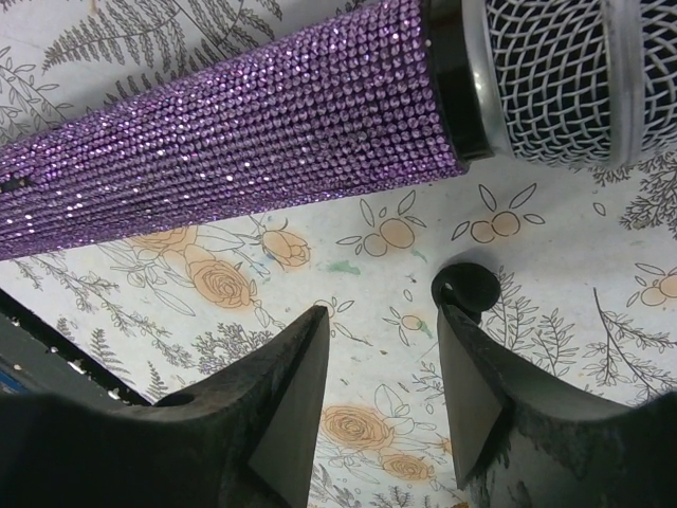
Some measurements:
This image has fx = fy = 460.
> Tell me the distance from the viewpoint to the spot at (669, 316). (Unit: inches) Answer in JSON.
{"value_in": 5.8}
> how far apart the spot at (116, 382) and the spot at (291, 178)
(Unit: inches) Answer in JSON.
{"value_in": 8.8}
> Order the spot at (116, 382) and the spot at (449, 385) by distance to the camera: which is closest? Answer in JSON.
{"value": "spot at (449, 385)"}
